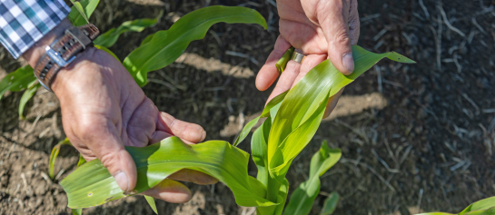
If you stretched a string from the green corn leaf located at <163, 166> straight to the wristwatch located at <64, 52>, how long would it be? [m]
It's about 0.14 meters.
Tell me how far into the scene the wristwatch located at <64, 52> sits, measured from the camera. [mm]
Roughly 339 millimeters from the viewpoint.
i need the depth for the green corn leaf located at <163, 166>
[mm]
315 millimeters from the camera.
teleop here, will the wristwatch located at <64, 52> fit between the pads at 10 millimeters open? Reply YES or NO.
NO
